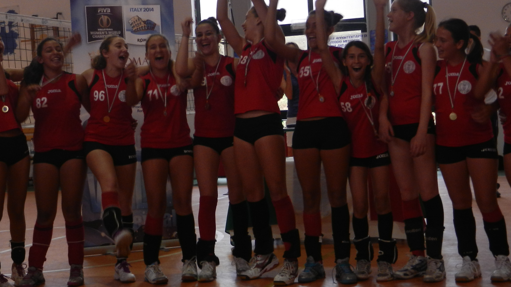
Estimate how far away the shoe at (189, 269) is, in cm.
677.2
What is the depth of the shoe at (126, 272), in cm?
676.7
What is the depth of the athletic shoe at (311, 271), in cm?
641.9
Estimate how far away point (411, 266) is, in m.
6.53
